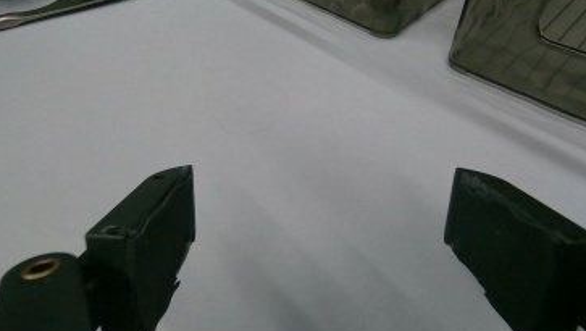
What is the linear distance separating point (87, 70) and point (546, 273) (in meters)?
0.246

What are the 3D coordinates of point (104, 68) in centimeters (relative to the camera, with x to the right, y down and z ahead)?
(-11.9, -6.1, 21.6)

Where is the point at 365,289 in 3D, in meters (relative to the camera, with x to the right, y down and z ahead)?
(0.025, 0.043, 0.123)

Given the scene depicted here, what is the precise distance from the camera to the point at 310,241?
13.5 centimetres

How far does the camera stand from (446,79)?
0.603ft

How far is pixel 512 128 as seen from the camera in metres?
0.160

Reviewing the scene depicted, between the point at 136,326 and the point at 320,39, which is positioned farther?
the point at 320,39

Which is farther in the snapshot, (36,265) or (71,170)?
(71,170)

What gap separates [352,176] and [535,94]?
0.098 meters

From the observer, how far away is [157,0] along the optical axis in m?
0.264

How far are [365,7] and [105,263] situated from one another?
19.7cm

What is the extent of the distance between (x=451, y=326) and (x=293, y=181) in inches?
3.08

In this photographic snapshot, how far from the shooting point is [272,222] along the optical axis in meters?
0.142

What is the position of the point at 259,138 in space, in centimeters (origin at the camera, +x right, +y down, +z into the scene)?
(-1.7, -1.3, 17.0)

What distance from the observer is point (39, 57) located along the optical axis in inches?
9.07

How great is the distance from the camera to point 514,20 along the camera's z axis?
0.156 meters

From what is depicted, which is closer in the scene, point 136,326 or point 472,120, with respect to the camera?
point 136,326

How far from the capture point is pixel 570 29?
0.657 feet

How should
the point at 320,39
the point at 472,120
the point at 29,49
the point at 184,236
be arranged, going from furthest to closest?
the point at 29,49 > the point at 320,39 > the point at 472,120 > the point at 184,236

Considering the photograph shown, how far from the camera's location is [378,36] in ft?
0.693

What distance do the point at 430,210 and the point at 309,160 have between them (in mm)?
55

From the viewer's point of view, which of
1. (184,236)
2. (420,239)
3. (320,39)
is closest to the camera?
(184,236)

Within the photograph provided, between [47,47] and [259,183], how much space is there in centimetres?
19.8
